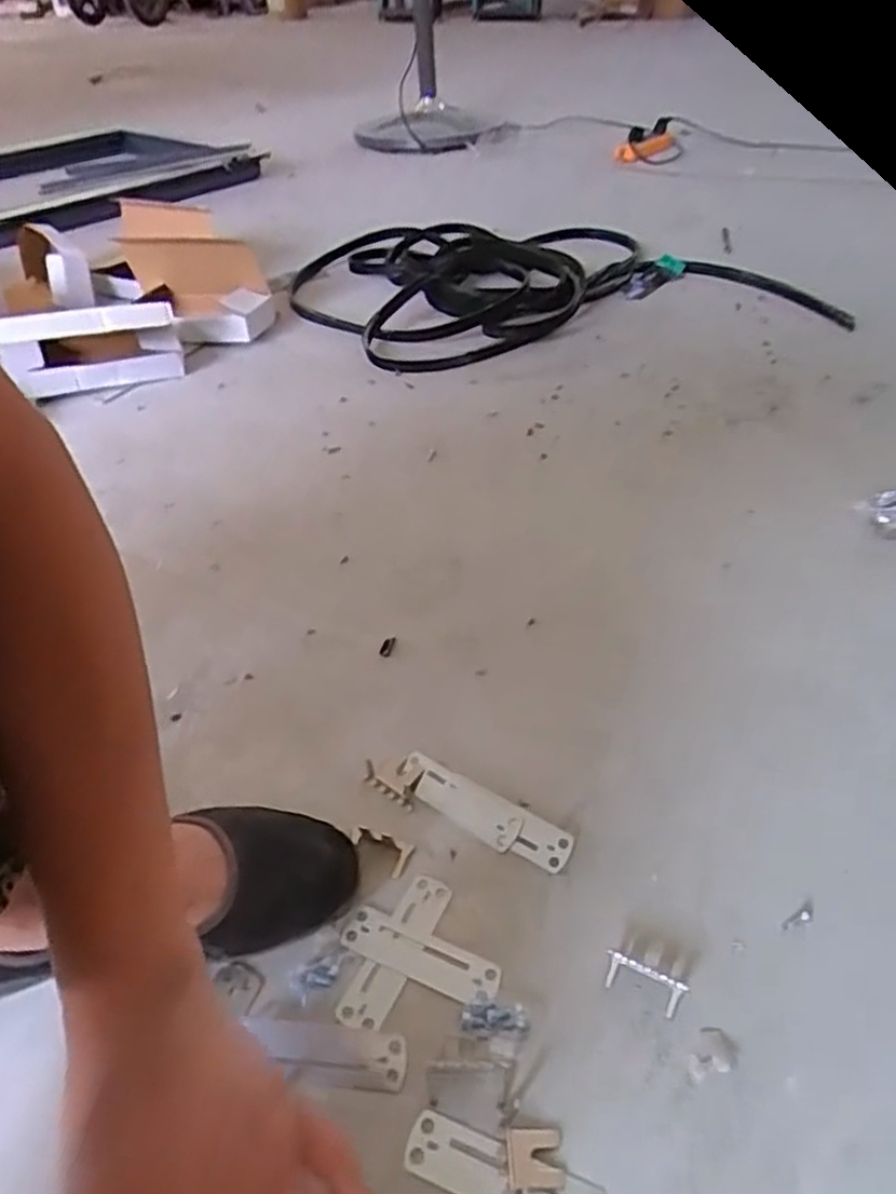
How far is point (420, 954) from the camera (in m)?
0.44
